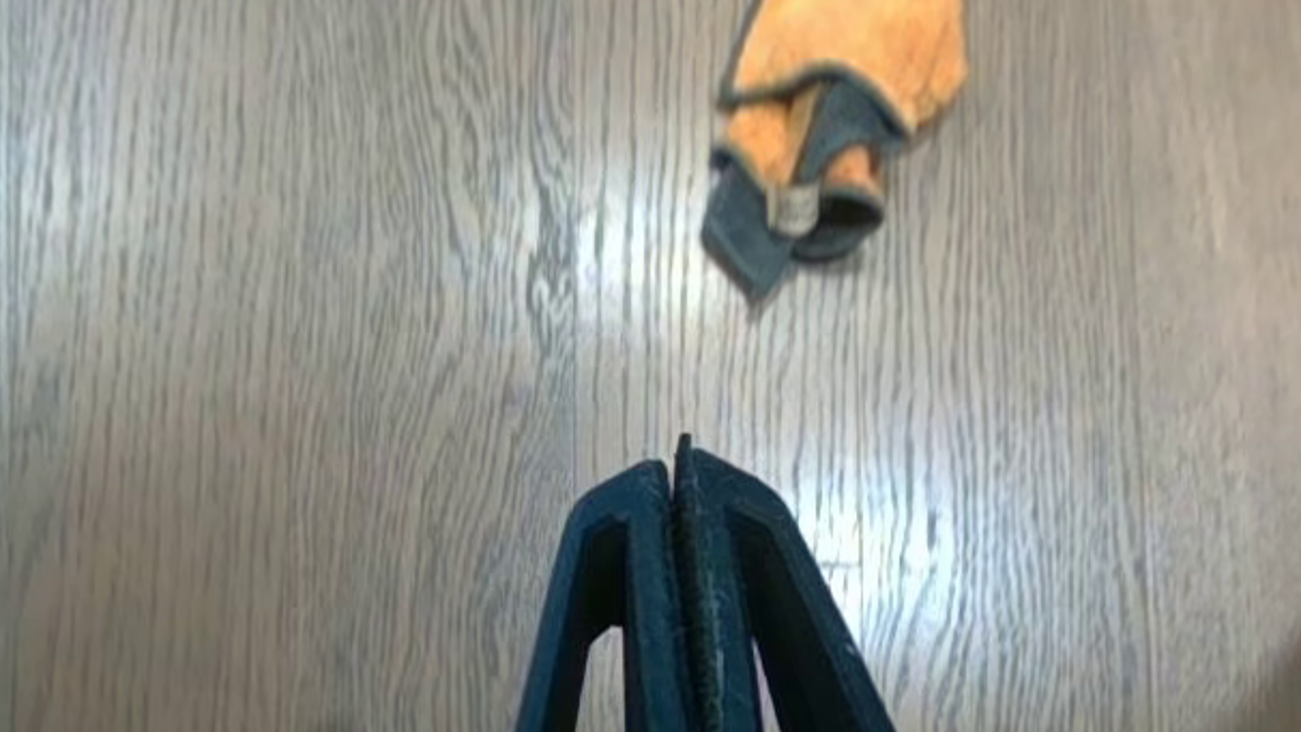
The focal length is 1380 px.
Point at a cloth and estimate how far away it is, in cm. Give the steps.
Position in the image: (849, 65)
Edges: (734, 49), (920, 133)
Apparent size = √((920 - 734)² + (133 - 49)²) = 204 px
Real size ≈ 9.3 cm
Depth = focal length × real size / apparent size = 1380 × 9.3 / 204 = 62.9 cm
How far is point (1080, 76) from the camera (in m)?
0.627
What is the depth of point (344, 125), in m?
0.625
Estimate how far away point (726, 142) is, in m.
0.619
